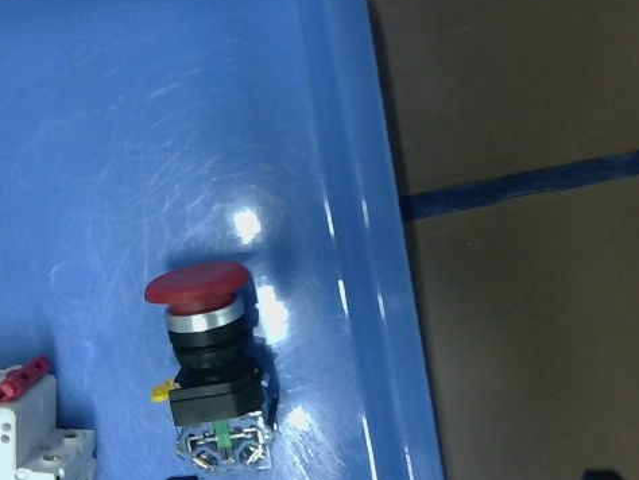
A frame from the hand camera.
In the comparison between point (584, 399) and point (364, 93), the closer to the camera is point (364, 93).
The depth of point (266, 154) is 23.0 cm.
Measured from the camera, point (552, 308) is 24.0 cm away.
Measured in 3D, the distance from point (552, 308) to point (364, 93) is 11.2 cm.
The camera is separated from point (64, 384) by 24.5 cm.
Along the camera's viewing axis, point (508, 274) is 23.8 cm out.
Relative to the camera, point (618, 310) sits at a depth of 24.0 cm.
